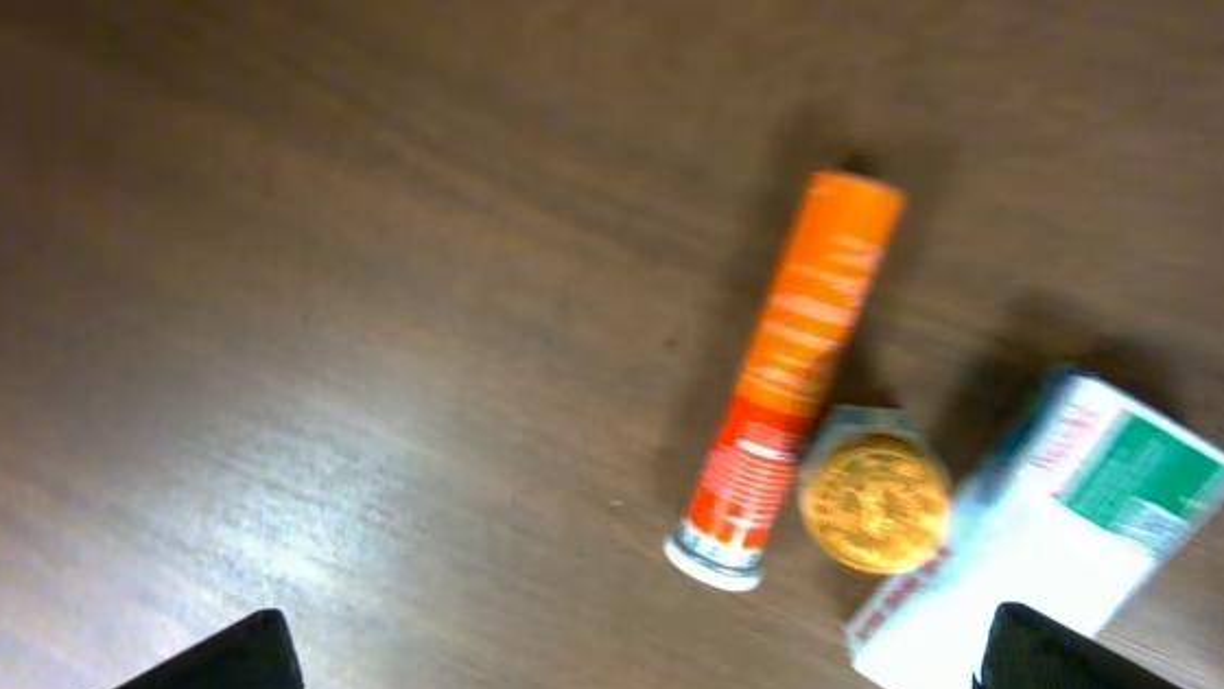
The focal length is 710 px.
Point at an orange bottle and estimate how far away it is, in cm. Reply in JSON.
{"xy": [851, 208], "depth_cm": 20.9}
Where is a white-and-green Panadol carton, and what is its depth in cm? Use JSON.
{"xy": [1104, 482], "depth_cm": 20.7}
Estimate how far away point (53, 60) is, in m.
0.291
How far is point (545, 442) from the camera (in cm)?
27.7
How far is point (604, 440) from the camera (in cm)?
27.2
